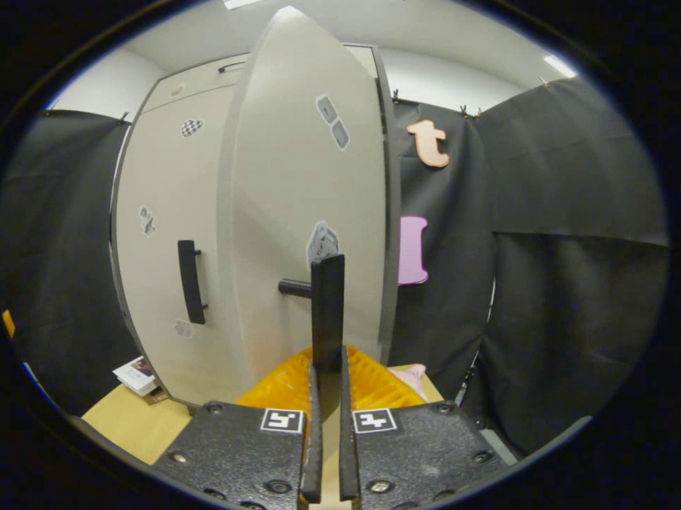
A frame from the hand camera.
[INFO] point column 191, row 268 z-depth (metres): 0.28
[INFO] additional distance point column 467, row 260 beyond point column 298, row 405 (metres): 0.90
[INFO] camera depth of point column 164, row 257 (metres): 0.30
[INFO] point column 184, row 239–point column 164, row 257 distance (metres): 0.06
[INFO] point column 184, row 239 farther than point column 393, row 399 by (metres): 0.23
